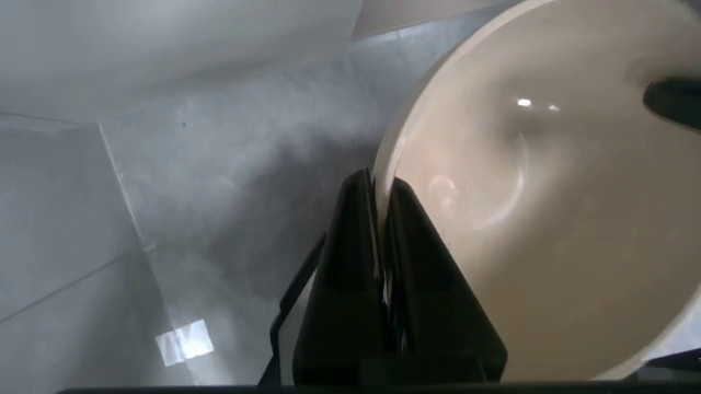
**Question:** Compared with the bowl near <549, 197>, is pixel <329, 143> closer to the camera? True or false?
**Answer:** false

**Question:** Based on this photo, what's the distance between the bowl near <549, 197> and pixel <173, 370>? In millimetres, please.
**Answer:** 730 millimetres

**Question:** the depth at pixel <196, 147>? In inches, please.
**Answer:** 24.8 inches

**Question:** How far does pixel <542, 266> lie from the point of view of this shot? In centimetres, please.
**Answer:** 17.0 centimetres

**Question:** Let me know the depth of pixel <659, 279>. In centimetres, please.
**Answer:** 14.4 centimetres

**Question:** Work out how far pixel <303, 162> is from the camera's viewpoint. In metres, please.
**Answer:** 0.662 metres

